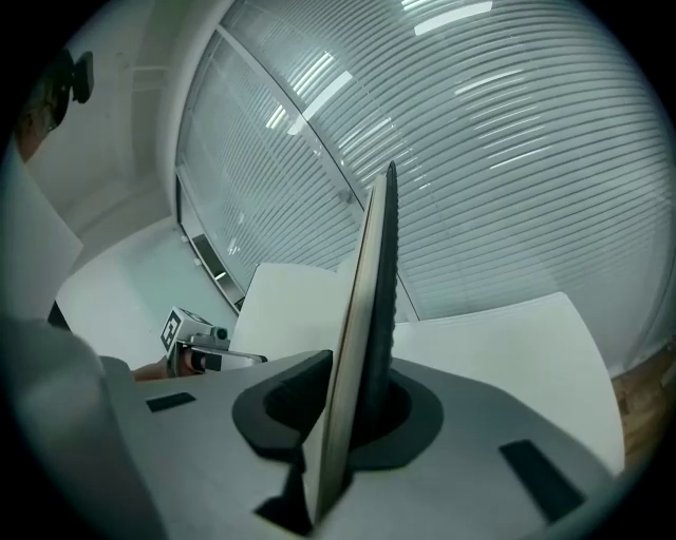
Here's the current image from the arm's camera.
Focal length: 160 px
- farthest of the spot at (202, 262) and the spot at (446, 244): The spot at (202, 262)
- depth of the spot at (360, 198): 43.0 cm
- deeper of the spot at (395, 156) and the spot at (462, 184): The spot at (395, 156)
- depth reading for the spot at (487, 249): 32.0 cm
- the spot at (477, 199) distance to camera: 28.7 cm
